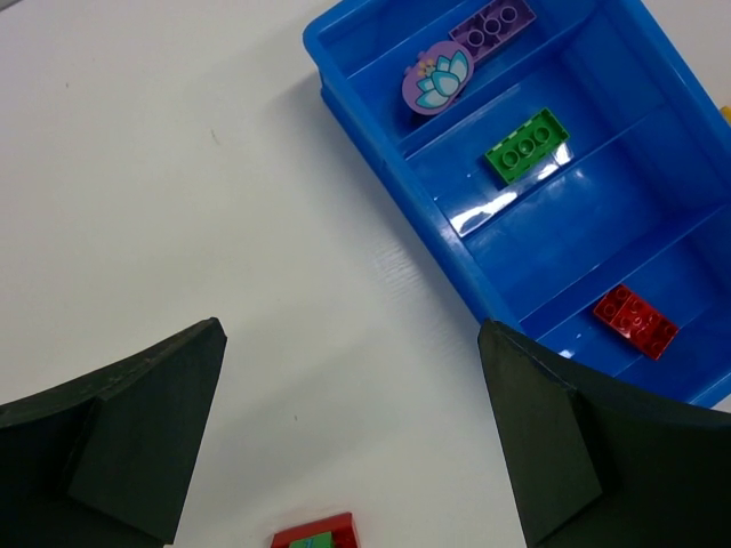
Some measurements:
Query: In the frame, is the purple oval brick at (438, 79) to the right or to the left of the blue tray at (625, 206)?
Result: left
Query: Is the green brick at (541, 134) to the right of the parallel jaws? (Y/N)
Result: Y
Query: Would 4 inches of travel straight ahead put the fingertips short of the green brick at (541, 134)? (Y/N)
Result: Y
